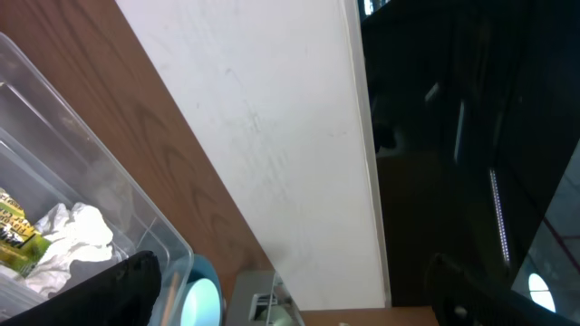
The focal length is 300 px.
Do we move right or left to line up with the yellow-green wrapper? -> Left!
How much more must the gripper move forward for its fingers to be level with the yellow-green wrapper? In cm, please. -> Still 14.4 centimetres.
